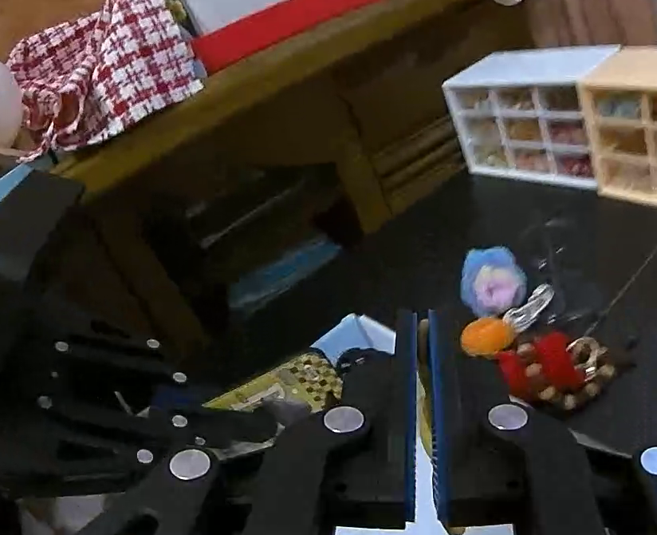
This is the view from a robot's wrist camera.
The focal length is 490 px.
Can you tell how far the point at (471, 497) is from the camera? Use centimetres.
6.9cm
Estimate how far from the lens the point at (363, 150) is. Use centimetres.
66.6cm
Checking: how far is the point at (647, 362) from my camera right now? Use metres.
0.254m
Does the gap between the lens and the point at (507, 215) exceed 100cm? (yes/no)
no
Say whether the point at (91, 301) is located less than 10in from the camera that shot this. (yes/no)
no
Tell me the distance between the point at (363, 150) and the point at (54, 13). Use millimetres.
507mm
